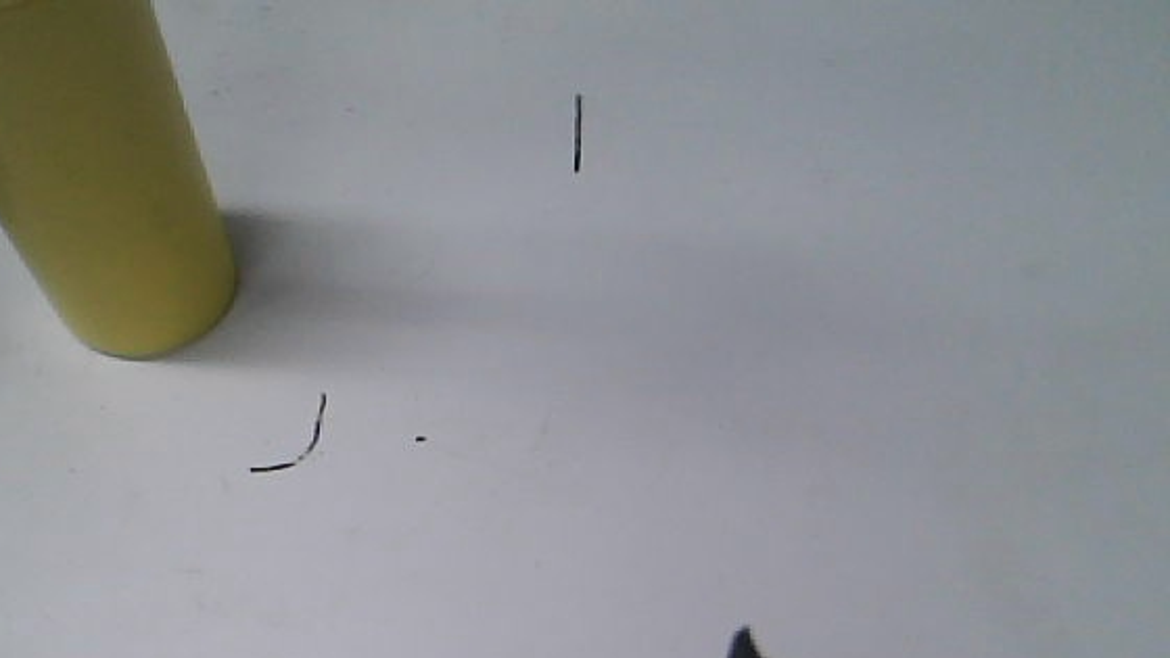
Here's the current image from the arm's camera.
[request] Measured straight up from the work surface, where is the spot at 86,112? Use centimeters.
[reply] 11.1
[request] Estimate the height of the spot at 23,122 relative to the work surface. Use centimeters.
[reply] 11.4
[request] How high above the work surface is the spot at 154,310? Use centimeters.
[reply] 2.7
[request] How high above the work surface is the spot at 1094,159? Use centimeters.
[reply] 0.0
